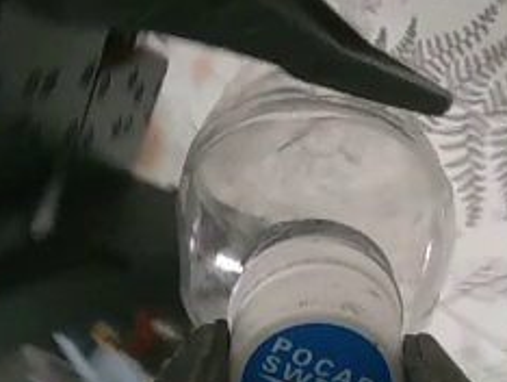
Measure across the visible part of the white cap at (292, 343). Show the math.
Real span ≈ 2.7 cm
Edge pixels: (232, 346), (400, 339)
Span in the image = sqrt((400 - 232)^2 + (346 - 339)^2) = 168 px
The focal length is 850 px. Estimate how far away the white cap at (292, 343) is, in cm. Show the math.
Distance from the camera = focal length * real span / span in the image = 850 * 2.7 / 168 = 13.7 cm
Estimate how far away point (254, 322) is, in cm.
13.6
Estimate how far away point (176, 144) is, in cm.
53.7
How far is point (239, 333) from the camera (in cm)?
13.9
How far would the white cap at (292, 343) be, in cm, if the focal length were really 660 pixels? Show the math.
Distance from the camera = focal length * real span / span in the image = 660 * 2.7 / 168 = 10.6 cm
